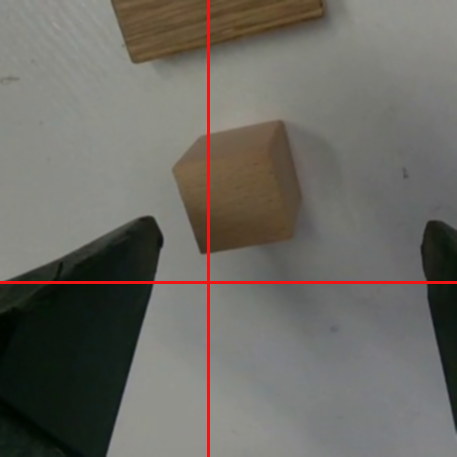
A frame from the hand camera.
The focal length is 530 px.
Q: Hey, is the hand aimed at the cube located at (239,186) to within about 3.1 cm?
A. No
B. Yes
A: B
